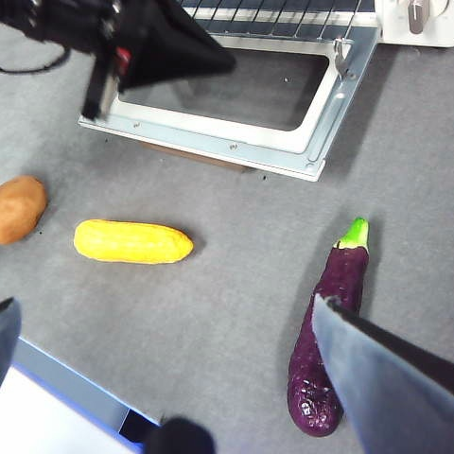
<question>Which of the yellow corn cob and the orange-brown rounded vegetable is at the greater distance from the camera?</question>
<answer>the orange-brown rounded vegetable</answer>
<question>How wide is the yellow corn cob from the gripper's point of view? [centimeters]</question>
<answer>roughly 4.1 centimetres</answer>
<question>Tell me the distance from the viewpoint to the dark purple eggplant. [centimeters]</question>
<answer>roughly 32.8 centimetres</answer>
